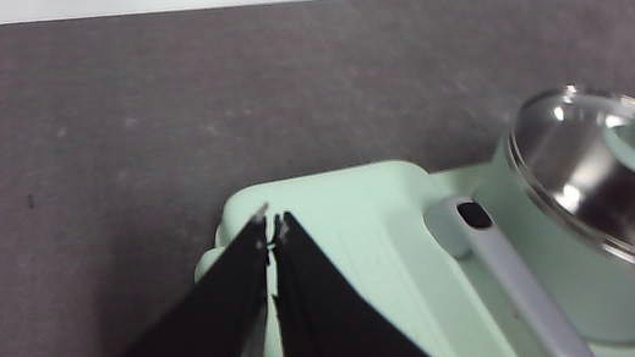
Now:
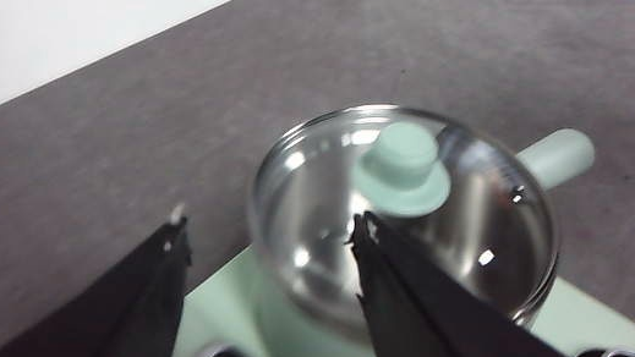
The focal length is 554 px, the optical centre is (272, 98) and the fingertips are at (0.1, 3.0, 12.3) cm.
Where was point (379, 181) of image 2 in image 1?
[631, 148]
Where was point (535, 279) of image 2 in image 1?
out of view
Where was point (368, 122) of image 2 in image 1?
[623, 111]
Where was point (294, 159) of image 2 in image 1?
[558, 111]
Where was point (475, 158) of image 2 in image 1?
out of view
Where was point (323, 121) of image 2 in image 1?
[591, 95]
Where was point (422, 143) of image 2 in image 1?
out of view
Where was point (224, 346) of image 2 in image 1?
[468, 200]
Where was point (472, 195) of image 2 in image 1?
out of view
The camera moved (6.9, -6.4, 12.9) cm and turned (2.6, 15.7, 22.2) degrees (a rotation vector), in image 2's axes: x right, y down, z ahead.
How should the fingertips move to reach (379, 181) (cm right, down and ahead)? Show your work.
Match in image 1: (631, 148)
Lens distortion: small
With the camera's turn undone = (631, 148) rotated by (-2.6, -15.7, -22.2) degrees = (445, 70)
Disparity in y = 70 - 181 = -111 px
Pixels from centre = 70 - 98 = -28 px
Depth = (focal length * move down - pixels from centre * move ahead) / disparity = (554 * (-6.4) - (-28) * 12.9) / (-111) = (-3545.6 - (-361.2)) / (-111) = -3184.4 / (-111) = 28.7 cm
Right of the camera = (x - centre x) * depth / focal length = (379 - 272) * 28.7 / 554 = 5.5 cm
Down from the camera = (y - centre y) * depth / focal length = (181 - 98) * 28.7 / 554 = 4.3 cm
Offset = (right, down, depth) - fingertips = (5.5, 4.3, 28.7) - (0.1, 3.0, 12.3) = (5.4, 1.3, 16.4) cm
Would closing now pinch that exact spot? no
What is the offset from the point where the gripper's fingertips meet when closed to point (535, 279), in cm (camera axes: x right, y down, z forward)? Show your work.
Match in image 1: out of view, so can't triangulate
Depth ~ 26.5 cm
Right of the camera = (x - centre x) * depth / focal length = (535 - 272) * 26.5 / 554 = 12.6 cm
Down from the camera = (y - centre y) * depth / focal length = (279 - 98) * 26.5 / 554 = 8.7 cm
Offset = (right, down, depth) - fingertips = (12.6, 8.7, 26.5) - (0.1, 3.0, 12.3) = (12.5, 5.7, 14.2) cm
Would closing now pinch that exact spot? no
